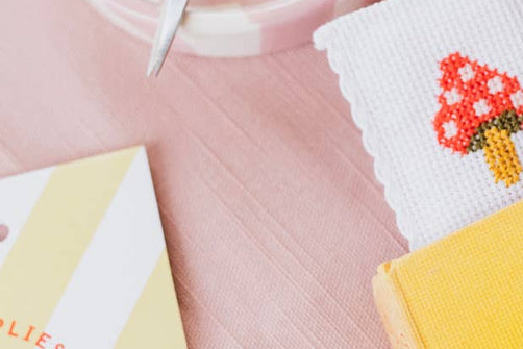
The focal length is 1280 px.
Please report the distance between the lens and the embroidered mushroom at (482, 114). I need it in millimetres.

286 millimeters

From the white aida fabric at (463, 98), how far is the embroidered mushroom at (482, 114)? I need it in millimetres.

6 millimeters

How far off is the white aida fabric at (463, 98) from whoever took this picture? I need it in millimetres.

286 millimeters

